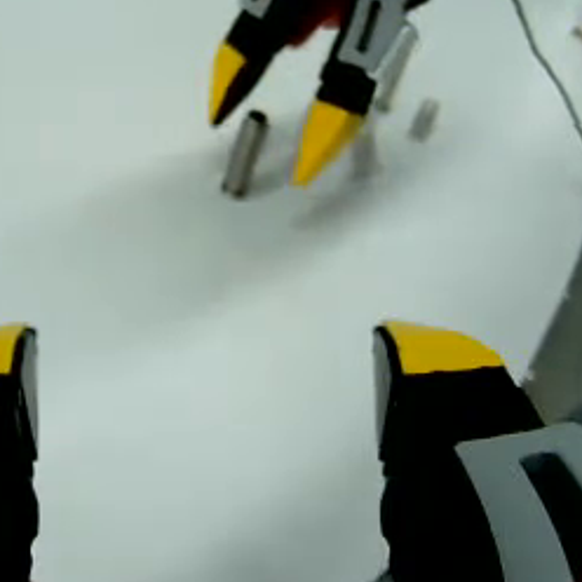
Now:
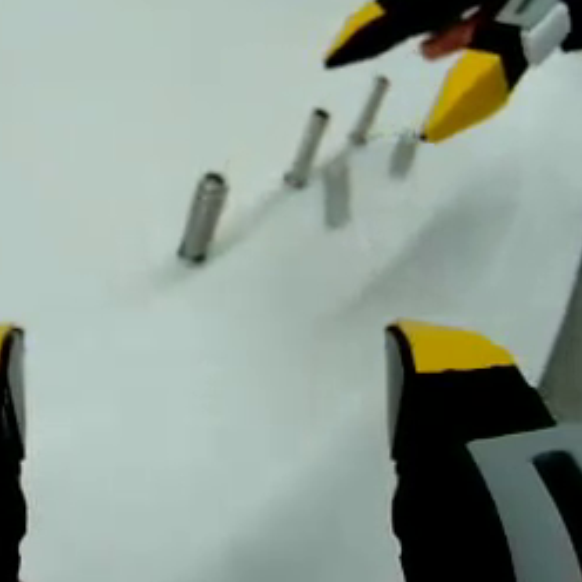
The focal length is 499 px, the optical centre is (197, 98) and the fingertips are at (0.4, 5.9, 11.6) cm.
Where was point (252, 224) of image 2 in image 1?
[286, 167]
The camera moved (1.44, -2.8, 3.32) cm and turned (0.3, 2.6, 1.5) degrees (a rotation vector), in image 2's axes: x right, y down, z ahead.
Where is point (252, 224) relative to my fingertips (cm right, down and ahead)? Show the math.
In image 1: (286, 167)
Lens distortion: small
Corrected for the turn = (286, 167) rotated by (-0.3, -2.6, -1.5) degrees = (265, 167)
Disparity in y = 167 − 224 = -57 px
Pixels from centre = 167 − 98 = 69 px
Depth = (focal length × move down − pixels from centre × move ahead) / disparity = (499 × (-2.8) − 69 × 3.32) / (-57) = (-1397.2 − 229.08) / (-57) = -1626.28 / (-57) = 28.5 cm
Right of the camera ≈ 3.2 cm
Down from the camera ≈ 7.4 cm
From the fingertips = (right, down, depth) − fingertips = (3.2, 7.4, 28.5) − (0.4, 5.9, 11.6) = (2.8, 1.5, 16.9) cm
Between the fingers? no
